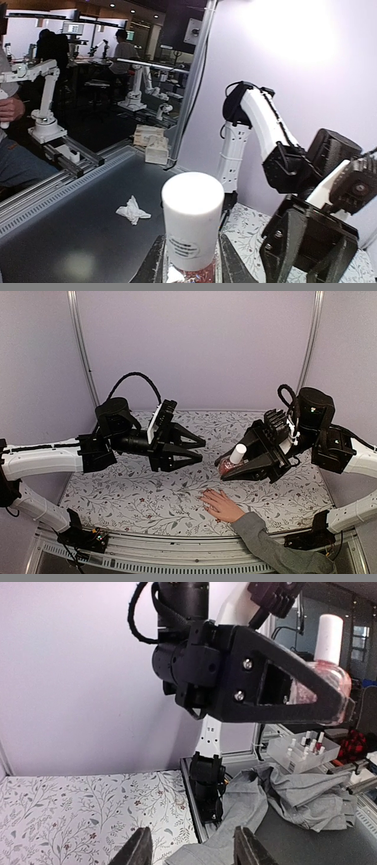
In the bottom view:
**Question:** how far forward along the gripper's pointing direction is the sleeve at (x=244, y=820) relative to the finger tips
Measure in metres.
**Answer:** Approx. 0.268 m.

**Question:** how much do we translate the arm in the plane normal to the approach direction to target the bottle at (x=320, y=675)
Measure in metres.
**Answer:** Right by 0.075 m and up by 0.069 m.

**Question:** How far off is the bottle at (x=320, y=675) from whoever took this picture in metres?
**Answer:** Approx. 0.108 m.

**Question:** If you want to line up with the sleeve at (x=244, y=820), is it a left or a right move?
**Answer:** Right.

